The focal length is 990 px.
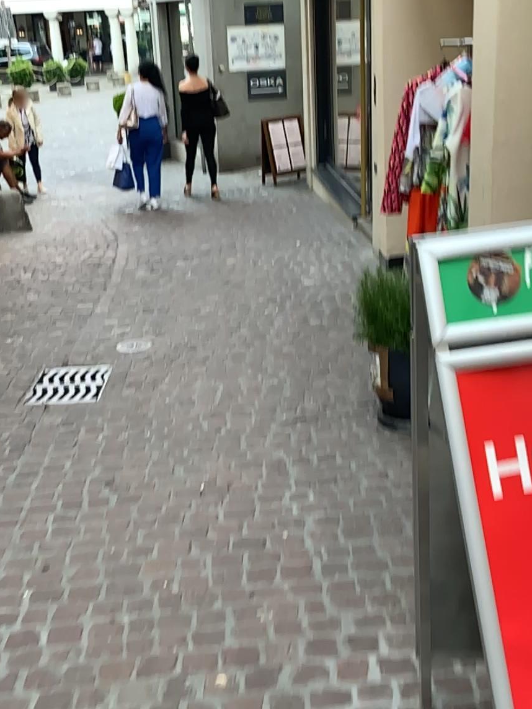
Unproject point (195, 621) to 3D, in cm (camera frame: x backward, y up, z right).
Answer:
(-273, -73, -20)

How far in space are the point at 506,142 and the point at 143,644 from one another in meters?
2.23

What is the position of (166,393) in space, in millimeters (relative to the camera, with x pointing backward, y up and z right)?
(-4641, -183, -466)

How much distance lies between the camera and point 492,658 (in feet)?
5.59

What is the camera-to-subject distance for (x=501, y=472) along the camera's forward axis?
1743 mm

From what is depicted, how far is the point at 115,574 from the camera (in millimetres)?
3014

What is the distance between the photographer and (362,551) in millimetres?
3061

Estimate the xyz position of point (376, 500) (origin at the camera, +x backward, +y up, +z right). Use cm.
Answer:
(-341, -50, 38)

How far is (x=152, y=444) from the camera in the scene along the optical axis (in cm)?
402

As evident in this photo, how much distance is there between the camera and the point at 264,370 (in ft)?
16.1

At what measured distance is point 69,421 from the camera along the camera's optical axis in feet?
14.3

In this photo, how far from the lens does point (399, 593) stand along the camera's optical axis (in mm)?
2813

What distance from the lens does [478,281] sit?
1737 mm
